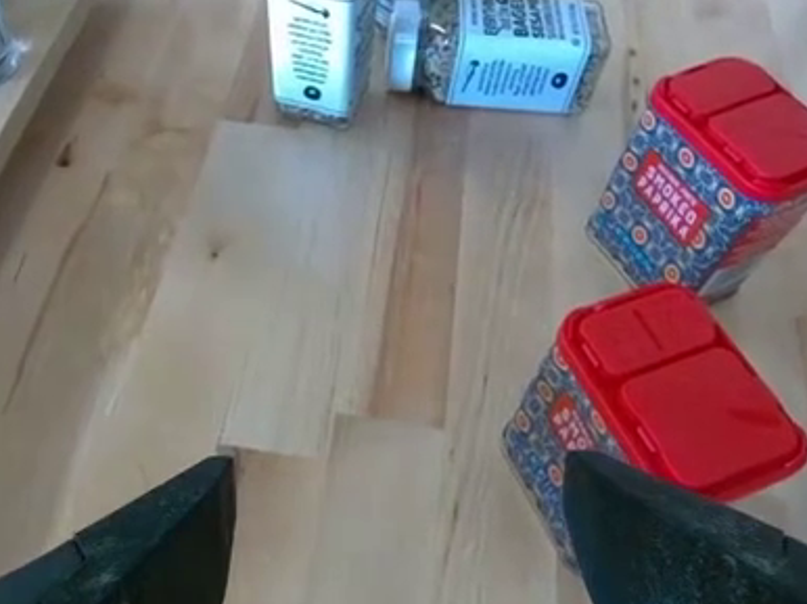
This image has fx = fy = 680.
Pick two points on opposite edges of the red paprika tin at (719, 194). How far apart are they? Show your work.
Actual size ≈ 7.2 cm
Edges: (639, 119), (773, 245)
Size in the image = √((773 - 639)² + (245 - 119)²) = 184 px
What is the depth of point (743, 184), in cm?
23.5
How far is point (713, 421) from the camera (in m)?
0.185
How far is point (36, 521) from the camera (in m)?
0.251
